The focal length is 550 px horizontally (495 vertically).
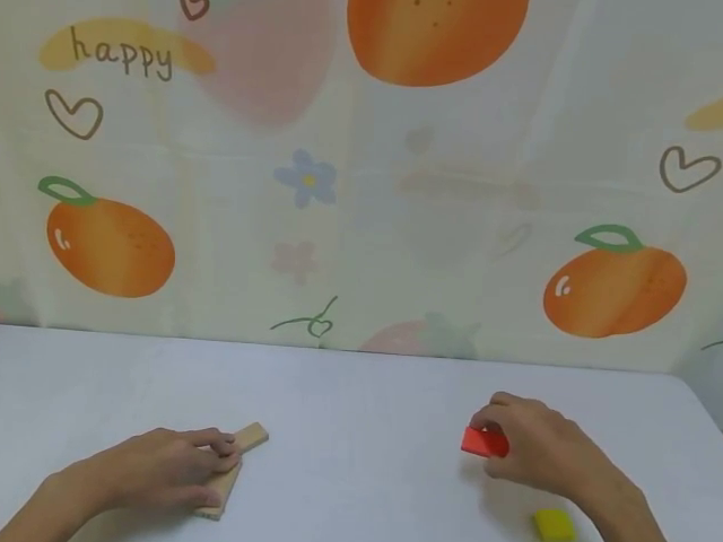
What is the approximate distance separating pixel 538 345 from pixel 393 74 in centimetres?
45.3

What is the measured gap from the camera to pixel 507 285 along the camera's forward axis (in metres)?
0.691

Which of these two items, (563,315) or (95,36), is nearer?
(95,36)

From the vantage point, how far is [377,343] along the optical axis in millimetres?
739

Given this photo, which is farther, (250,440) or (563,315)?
(563,315)

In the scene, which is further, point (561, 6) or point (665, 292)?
point (665, 292)

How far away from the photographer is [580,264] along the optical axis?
0.674 meters

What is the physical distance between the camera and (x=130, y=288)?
2.232 ft

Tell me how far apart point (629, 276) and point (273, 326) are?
0.439 meters

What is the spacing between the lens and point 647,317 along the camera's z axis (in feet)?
2.292

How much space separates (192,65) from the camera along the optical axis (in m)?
0.495

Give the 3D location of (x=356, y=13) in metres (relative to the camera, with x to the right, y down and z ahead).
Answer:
(-0.005, -0.239, 0.471)

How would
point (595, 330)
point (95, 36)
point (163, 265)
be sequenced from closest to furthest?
point (95, 36)
point (163, 265)
point (595, 330)

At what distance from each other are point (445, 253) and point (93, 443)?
1.504 ft

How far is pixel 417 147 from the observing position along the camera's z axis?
555 millimetres

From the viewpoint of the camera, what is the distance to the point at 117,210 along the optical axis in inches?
23.68

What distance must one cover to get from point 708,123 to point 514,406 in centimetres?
35.4

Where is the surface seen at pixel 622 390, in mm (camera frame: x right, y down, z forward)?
(344, 178, 748)

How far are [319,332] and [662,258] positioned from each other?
417 mm

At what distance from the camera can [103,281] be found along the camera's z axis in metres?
0.672

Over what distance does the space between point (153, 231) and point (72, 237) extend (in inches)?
4.10

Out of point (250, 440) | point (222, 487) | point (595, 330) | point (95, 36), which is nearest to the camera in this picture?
point (95, 36)

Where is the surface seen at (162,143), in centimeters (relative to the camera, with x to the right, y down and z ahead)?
(-20.1, -14.3, 54.3)
